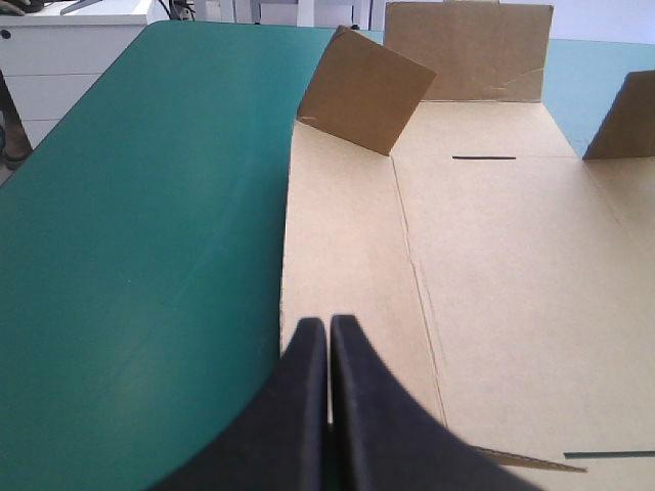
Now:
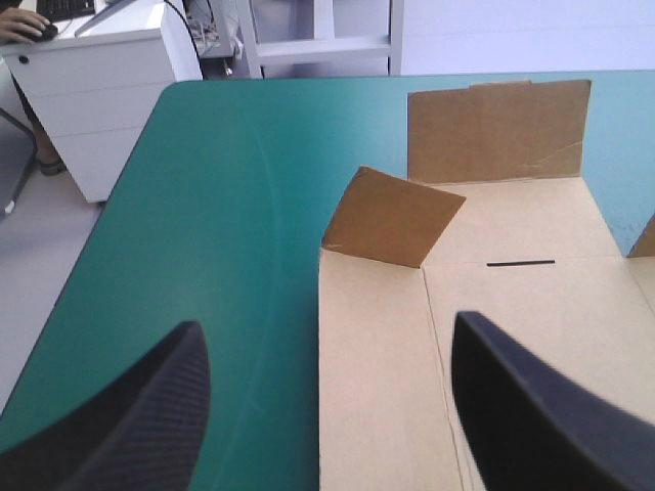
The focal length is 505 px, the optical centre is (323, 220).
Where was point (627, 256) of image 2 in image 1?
[582, 158]
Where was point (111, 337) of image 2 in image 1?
[76, 190]
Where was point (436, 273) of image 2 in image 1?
[404, 160]
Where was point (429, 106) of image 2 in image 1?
[405, 17]
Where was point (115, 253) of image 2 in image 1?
[87, 131]
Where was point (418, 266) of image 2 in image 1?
[387, 153]
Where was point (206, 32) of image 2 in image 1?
hidden
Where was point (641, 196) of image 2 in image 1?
[595, 120]
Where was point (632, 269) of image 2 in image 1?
[586, 167]
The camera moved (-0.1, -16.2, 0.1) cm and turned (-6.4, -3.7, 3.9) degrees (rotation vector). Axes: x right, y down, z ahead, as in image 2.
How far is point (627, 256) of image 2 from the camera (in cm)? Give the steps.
Match in image 1: (582, 158)
Lens distortion: small
Without the rotation = (582, 158) rotated by (6.4, 3.7, -3.9) degrees = (624, 76)
Disparity in y = 76 - 256 = -180 px
Pixels from centre = 76 - 220 = -144 px
Depth = (focal length × move down - pixels from centre × move ahead) / disparity = (505 × (-16.2) - (-144) × 0.1) / (-180) = (-8181 - (-14.4)) / (-180) = -8166.6 / (-180) = 45.4 cm
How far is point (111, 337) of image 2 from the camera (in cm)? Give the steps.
Match in image 1: (76, 190)
Lens distortion: small
Without the rotation = (76, 190) rotated by (6.4, 3.7, -3.9) degrees = (109, 150)
Disparity in y = 150 - 337 = -187 px
Pixels from centre = 150 - 220 = -70 px
Depth = (focal length × move down - pixels from centre × move ahead) / disparity = (505 × (-16.2) - (-70) × 0.1) / (-187) = (-8181 - (-7)) / (-187) = -8174 / (-187) = 43.7 cm
